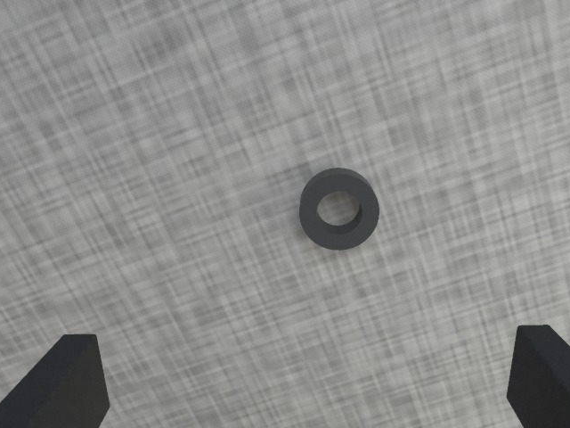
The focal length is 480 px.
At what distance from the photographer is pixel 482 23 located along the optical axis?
30.6 cm

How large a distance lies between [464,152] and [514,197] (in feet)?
0.172

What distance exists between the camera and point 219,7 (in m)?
0.312

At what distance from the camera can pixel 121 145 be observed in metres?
0.344

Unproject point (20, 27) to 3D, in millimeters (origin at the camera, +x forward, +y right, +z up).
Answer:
(323, -172, 122)

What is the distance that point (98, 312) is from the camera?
0.388 metres

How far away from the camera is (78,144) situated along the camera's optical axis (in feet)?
1.134

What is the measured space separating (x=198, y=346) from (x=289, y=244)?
117 mm

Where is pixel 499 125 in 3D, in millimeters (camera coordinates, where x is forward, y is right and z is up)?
(326, 151, 62)

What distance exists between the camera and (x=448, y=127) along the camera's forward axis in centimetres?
32.8

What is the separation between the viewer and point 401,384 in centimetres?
39.7

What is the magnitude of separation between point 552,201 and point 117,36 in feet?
1.074

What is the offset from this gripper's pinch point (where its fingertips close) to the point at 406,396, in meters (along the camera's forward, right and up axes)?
(0.288, 0.098, -0.119)

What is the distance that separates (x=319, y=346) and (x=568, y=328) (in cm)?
20.4

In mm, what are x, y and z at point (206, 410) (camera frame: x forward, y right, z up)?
(414, -67, -169)

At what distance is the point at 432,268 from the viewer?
14.27 inches

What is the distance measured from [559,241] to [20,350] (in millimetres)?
437

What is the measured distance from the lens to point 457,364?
38.9 cm

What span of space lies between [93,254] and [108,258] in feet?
0.038
